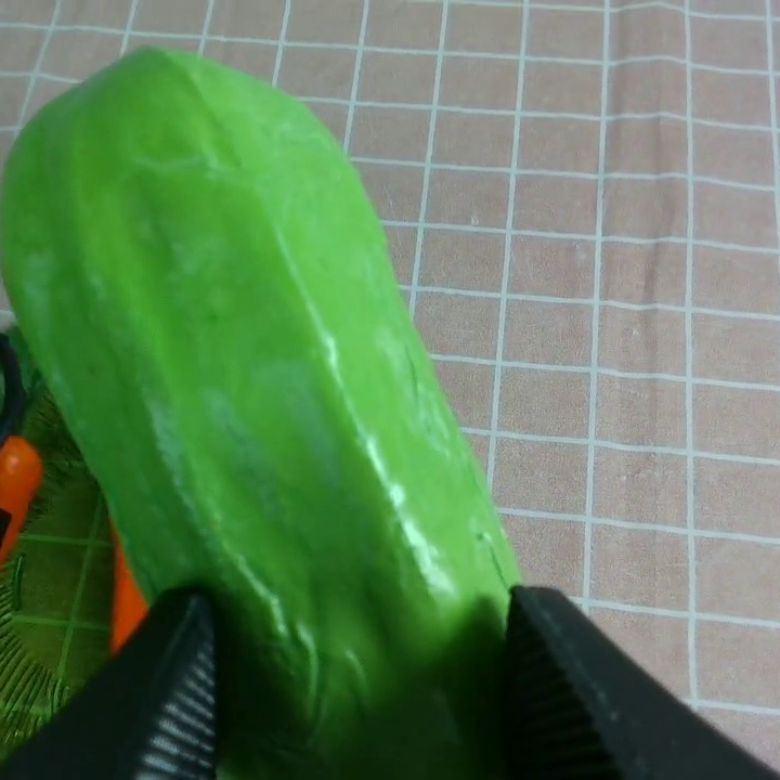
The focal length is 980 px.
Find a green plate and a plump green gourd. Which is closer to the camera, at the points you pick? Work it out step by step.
Green plate: at (38, 646), depth: about 46.4 cm
Plump green gourd: at (231, 353), depth: about 10.5 cm
Depths: 10.5 < 46.4
Answer: plump green gourd
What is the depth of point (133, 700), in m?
0.089
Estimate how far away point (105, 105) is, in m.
0.111
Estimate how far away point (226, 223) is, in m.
0.106
